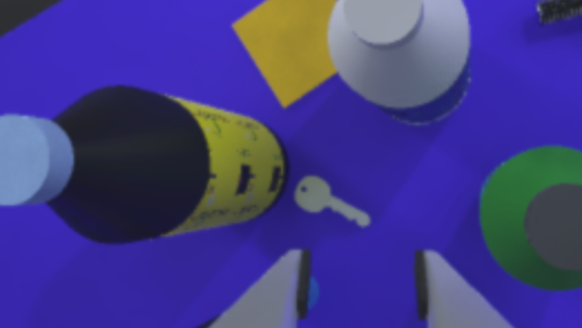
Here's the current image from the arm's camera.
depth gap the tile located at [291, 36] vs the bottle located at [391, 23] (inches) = 7.1
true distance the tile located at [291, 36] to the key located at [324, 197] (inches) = 4.2
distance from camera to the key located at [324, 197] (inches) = 16.4
